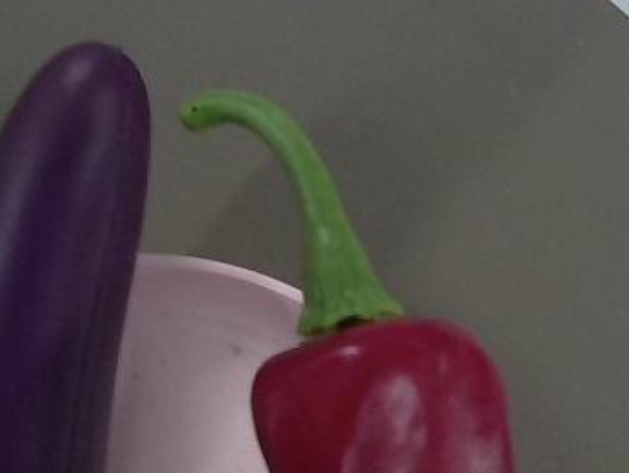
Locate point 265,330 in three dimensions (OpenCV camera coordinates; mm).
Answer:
(-14, 27, 246)

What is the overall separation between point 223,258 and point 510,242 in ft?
0.29

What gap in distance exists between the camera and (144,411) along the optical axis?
0.816 feet

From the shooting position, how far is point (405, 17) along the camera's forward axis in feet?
0.90

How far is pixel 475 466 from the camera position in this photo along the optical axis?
136 mm

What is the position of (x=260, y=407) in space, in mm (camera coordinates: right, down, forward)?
(-9, 29, 149)

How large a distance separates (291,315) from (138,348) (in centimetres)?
4.7

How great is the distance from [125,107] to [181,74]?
5.7 cm

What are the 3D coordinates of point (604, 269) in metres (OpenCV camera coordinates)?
(0.089, 0.010, 0.260)

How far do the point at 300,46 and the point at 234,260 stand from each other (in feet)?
0.23

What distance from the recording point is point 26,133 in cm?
20.6

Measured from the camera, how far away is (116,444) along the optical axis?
9.76 inches

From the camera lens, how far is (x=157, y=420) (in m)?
0.25

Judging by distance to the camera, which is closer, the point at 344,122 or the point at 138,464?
the point at 138,464

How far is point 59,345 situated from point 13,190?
3.8 centimetres

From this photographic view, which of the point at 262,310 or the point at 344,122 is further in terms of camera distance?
the point at 344,122

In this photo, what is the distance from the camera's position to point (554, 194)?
0.26 m

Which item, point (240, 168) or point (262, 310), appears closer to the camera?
point (262, 310)

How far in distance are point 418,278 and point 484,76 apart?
0.07 meters

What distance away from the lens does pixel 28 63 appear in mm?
272

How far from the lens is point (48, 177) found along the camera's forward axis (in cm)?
20.2
